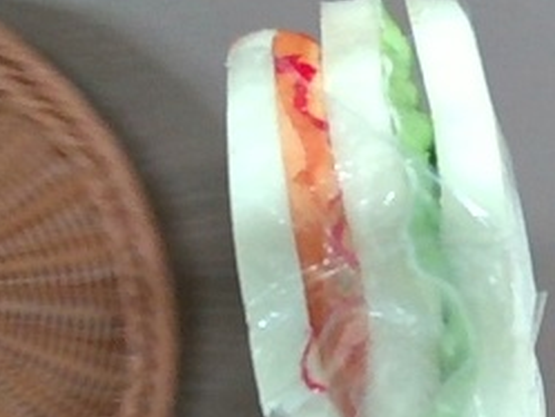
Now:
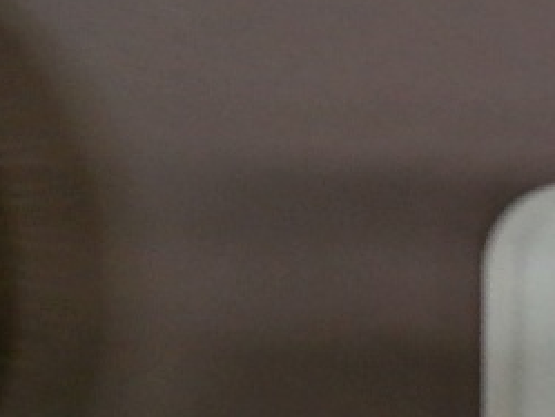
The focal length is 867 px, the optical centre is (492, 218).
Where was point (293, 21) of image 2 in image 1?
hidden
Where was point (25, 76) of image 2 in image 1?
[204, 118]
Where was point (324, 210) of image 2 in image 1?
hidden
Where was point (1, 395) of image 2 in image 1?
out of view
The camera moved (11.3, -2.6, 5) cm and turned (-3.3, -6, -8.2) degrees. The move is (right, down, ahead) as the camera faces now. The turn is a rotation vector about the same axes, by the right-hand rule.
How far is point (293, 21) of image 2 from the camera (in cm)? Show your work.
Same point in image 1: hidden, so can't triangulate
Depth: about 33.3 cm
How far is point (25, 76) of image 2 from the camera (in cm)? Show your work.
Same point in image 1: (204, 118)
Lens distortion: small
Corrected for the turn = (204, 118) rotated by (3.3, 6, 8.2) degrees = (319, 38)
Shift in x = 319 - 25 = 294 px
Pixels from centre = 319 - 492 = -173 px
Depth = (focal length * move right - pixels from centre * move ahead) / shift = (867 * 11.3 - (-173) * 5) / 294 = (9797.1 - (-865)) / 294 = 10662.1 / 294 = 36.3 cm
